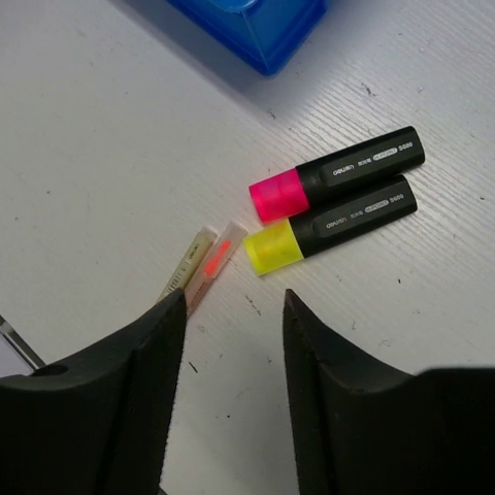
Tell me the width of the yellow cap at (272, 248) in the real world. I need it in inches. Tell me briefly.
That'd be about 1.2 inches.
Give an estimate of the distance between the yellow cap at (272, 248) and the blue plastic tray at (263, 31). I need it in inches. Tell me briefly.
4.7 inches
